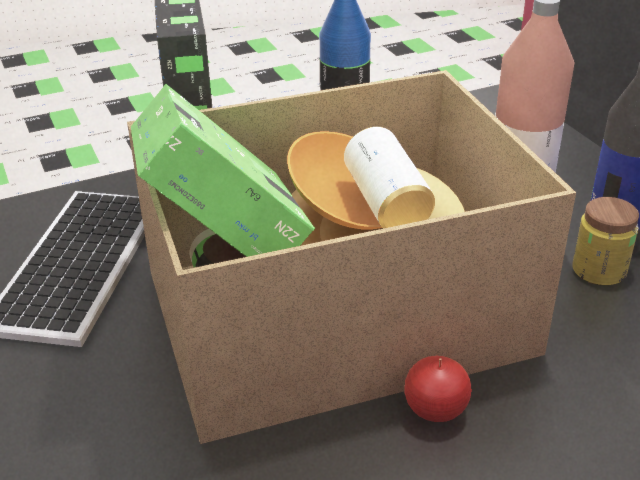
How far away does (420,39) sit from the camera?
332.3 cm

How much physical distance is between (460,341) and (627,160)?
329 mm

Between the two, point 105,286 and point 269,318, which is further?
point 105,286

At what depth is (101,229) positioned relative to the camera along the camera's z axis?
1173mm

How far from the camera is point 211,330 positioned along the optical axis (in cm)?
81.0

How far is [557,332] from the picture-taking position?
3.352 ft

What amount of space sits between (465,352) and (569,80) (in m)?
0.375

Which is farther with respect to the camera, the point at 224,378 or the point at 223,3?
the point at 223,3

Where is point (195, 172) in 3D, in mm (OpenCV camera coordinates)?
(-115, -62, 801)

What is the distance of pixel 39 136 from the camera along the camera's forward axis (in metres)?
2.741

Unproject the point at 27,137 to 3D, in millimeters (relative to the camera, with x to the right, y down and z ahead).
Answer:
(-921, -323, 2737)

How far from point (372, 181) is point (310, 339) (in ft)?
0.640

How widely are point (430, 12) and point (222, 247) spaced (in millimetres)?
2750

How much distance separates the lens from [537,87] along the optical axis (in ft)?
3.476

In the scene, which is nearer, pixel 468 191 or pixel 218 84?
pixel 468 191

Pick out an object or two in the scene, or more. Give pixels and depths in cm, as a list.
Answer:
- can (388, 178): 93.0 cm
- jar (605, 241): 104.6 cm

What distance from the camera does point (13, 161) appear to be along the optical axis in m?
2.618

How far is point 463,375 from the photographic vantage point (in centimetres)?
88.9
